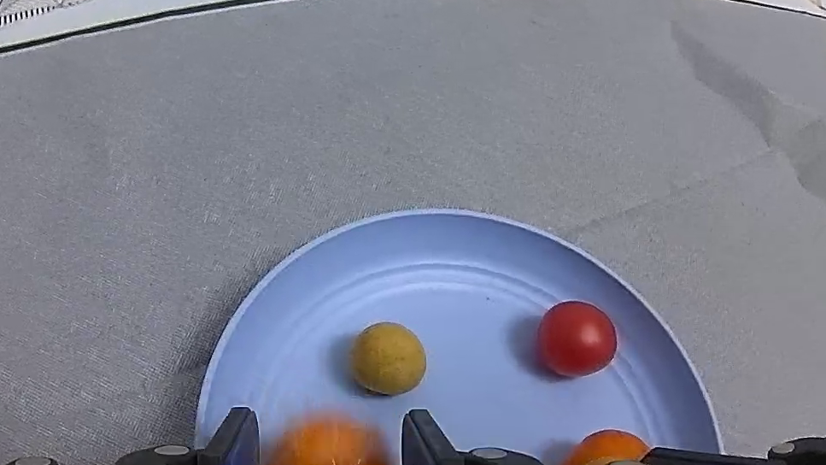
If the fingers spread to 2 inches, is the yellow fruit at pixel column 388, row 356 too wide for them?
No

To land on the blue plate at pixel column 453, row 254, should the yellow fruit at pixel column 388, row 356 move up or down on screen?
Up

